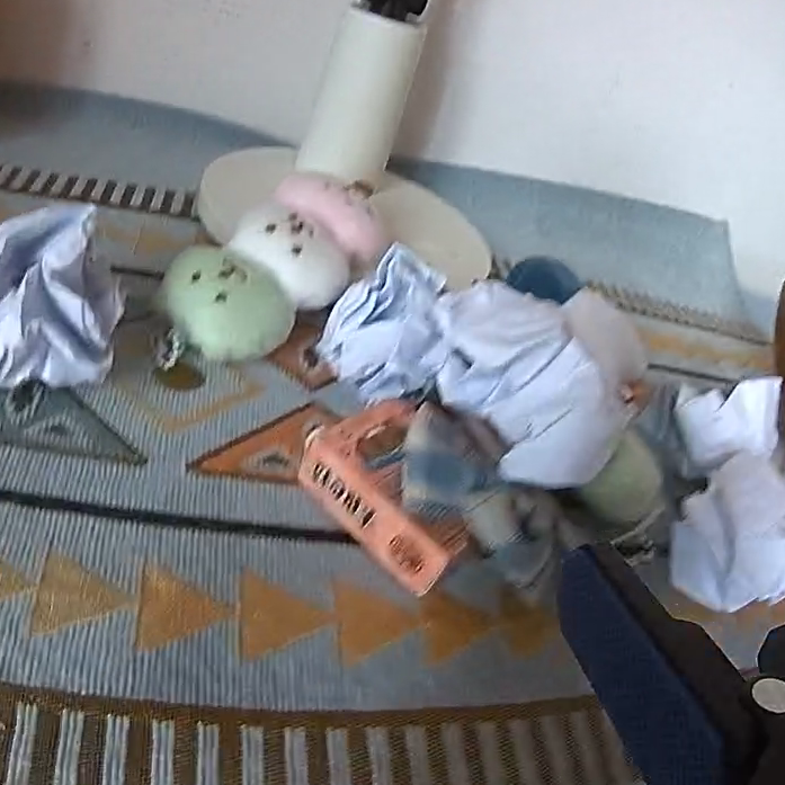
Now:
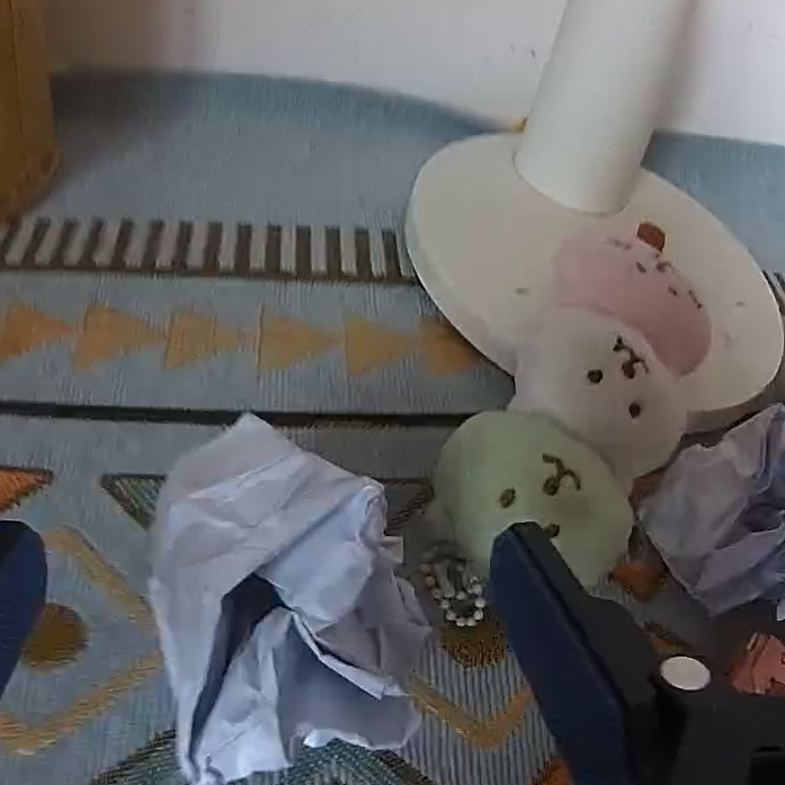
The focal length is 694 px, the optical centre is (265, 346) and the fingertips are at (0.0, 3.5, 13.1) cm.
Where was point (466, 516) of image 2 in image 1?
[173, 293]
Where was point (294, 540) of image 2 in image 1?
[46, 227]
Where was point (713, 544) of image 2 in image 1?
[347, 332]
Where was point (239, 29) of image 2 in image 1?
[118, 64]
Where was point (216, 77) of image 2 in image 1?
[98, 95]
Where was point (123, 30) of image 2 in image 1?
[39, 56]
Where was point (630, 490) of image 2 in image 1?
[298, 310]
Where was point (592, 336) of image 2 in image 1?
[277, 210]
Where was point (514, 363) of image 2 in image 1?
[232, 235]
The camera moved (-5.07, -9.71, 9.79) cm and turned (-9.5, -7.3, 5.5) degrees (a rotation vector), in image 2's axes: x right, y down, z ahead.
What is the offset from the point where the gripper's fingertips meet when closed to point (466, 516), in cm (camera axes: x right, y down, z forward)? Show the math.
Same point in image 1: (173, 293)
Lens distortion: small
Corrected for the turn = (173, 293) rotated by (9.5, 7.3, -5.5) degrees = (250, 181)
Shift in y = 181 - 516 = -335 px
Pixels from centre = 181 - 346 = -165 px
Depth = (focal length * move down - pixels from centre * move ahead) / shift = (694 * (-9.71) - (-165) * 9.79) / (-335) = (-6738.74 - (-1615.35)) / (-335) = -5123.39 / (-335) = 15.3 cm
Right of the camera: about 4.7 cm
Down from the camera: about 3.9 cm
From the fingertips = (right, down, depth) - fingertips = (4.7, 3.9, 15.3) - (0.0, 3.5, 13.1) = (4.7, 0.4, 2.2) cm
Between the fingers? no
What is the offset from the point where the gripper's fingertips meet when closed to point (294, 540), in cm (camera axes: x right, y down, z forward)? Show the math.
Same point in image 1: (46, 227)
Lens distortion: small
Corrected for the turn = (46, 227) rotated by (9.5, 7.3, -5.5) degrees = (117, 128)
Shift in y = 128 - 540 = -412 px
Pixels from centre = 128 - 346 = -218 px
Depth = (focal length * move down - pixels from centre * move ahead) / shift = (694 * (-9.71) - (-218) * 9.79) / (-412) = (-6738.74 - (-2134.22)) / (-412) = -4604.52 / (-412) = 11.2 cm
Right of the camera = (x - centre x) * depth / focal length = (294 - 265) * 11.2 / 694 = 0.5 cm
Down from the camera = (y - centre y) * depth / focal length = (540 - 346) * 11.2 / 694 = 3.1 cm
From the fingertips = (right, down, depth) - fingertips = (0.5, 3.1, 11.2) - (0.0, 3.5, 13.1) = (0.5, -0.4, -1.9) cm
Between the fingers? yes
